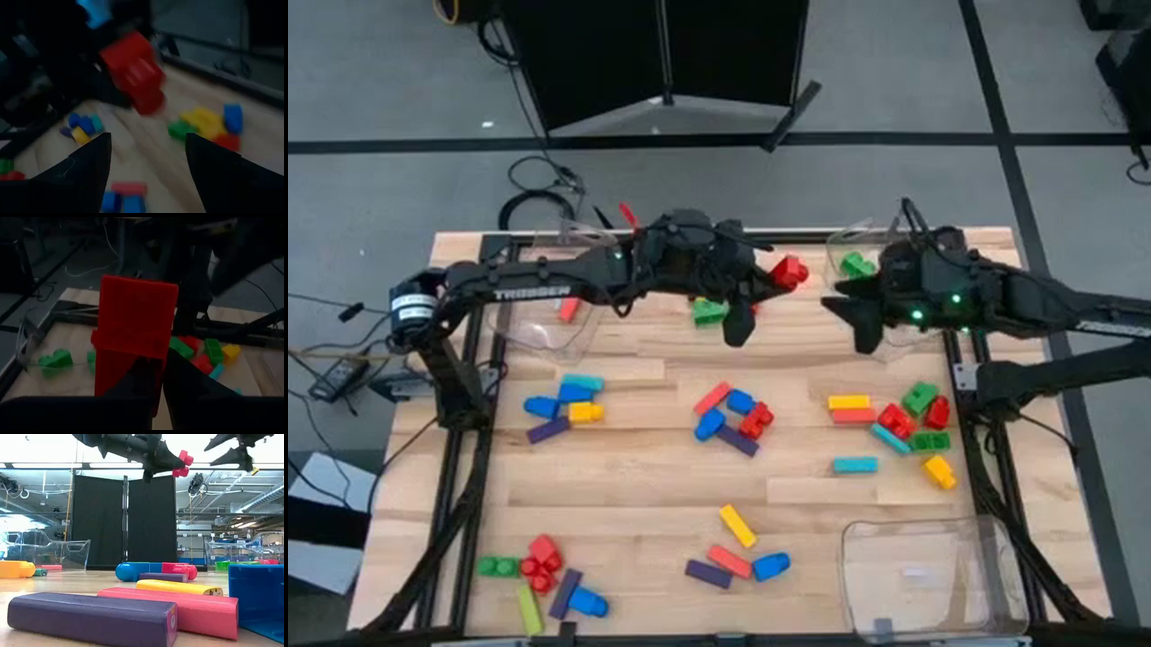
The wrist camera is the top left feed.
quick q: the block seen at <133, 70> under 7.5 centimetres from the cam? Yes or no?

No.

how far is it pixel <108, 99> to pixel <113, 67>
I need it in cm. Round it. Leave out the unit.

4

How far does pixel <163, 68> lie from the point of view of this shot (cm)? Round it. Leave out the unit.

65

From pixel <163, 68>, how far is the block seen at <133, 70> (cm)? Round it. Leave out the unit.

54

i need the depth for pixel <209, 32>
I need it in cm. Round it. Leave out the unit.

222

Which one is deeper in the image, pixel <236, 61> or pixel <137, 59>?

pixel <236, 61>

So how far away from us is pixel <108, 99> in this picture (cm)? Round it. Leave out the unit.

16

